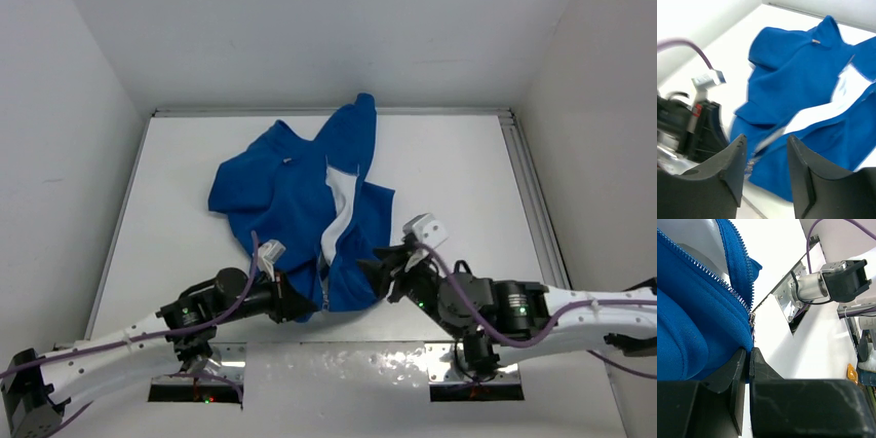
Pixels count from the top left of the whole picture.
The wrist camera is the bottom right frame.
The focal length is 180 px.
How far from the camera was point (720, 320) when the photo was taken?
134 millimetres

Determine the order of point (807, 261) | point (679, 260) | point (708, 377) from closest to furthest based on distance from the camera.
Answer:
point (708, 377) < point (679, 260) < point (807, 261)

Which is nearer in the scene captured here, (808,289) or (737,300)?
(737,300)

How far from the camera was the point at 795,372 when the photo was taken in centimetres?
46.0

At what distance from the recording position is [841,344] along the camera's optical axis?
806mm

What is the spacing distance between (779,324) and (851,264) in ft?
0.656

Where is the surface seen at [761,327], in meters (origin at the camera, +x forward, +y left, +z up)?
(0.373, 0.011, 0.001)

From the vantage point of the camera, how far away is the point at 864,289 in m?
0.395

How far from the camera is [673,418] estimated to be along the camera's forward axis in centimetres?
3.0

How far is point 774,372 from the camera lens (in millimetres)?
89

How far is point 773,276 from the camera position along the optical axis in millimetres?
446

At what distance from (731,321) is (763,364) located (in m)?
0.049

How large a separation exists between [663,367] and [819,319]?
0.586m

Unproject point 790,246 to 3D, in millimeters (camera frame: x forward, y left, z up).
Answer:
(547, -74, 250)

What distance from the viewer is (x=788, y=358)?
0.445m

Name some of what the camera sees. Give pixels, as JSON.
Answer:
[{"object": "zipper slider", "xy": [752, 318]}]

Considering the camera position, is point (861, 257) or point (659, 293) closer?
point (659, 293)

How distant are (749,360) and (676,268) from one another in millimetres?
83
